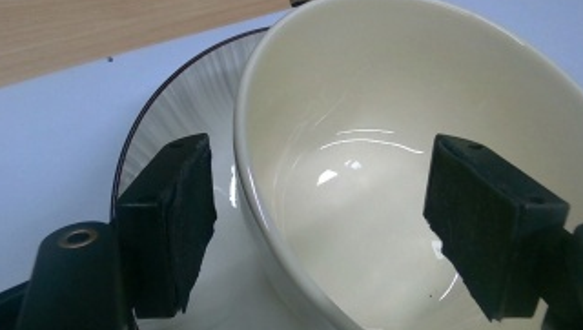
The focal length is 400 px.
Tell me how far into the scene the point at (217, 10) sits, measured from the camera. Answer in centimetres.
About 24.8 centimetres.
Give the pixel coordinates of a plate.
(179, 121)
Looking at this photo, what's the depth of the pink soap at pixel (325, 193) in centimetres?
I don't see a pink soap.
